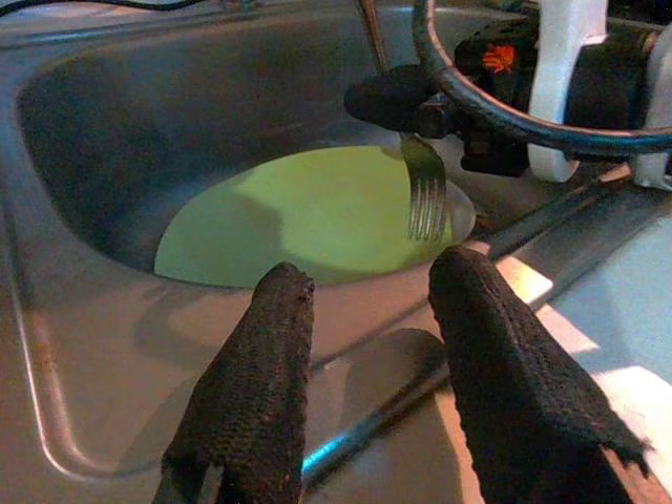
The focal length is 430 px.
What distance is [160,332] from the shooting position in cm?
11.5

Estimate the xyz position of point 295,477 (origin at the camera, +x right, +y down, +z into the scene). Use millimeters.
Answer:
(-7, 35, 67)

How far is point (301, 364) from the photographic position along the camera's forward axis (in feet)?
0.250

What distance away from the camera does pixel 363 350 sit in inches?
4.23

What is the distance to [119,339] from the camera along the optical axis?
0.113 meters

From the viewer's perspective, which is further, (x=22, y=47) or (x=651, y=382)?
(x=22, y=47)

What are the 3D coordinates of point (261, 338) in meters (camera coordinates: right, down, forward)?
(-0.013, 0.014, 0.072)

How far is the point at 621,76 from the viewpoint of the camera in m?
0.140

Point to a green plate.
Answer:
(305, 216)

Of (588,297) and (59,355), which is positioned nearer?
(59,355)

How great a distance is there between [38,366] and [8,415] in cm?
1.3

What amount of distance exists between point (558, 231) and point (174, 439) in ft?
0.465

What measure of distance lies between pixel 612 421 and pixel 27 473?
0.107 meters

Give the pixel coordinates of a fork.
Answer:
[424,194]

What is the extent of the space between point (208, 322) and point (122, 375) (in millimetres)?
25

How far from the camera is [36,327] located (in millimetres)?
116

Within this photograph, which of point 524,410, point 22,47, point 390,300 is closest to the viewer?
point 524,410

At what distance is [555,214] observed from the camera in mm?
159

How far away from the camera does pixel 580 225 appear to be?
0.507 feet
